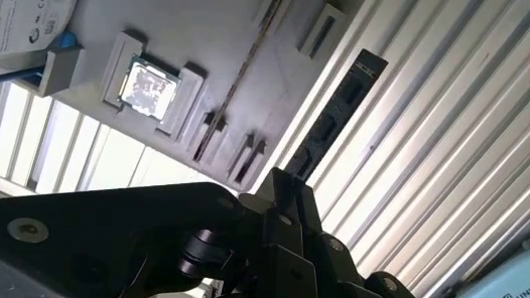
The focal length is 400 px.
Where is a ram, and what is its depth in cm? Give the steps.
Position in the image: (341, 107)
Endpoints: (295, 176), (375, 55)
Apparent span = sqrt((375 - 295)^2 + (176 - 55)^2) = 145 px
Physical span ≈ 5.2 cm
Distance = focal length * physical span / apparent span = 400 * 5.2 / 145 = 14.3 cm
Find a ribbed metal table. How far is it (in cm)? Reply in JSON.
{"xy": [475, 149], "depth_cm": 32.4}
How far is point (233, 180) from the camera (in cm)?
31.1
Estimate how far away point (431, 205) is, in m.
0.35
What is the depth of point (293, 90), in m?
0.30
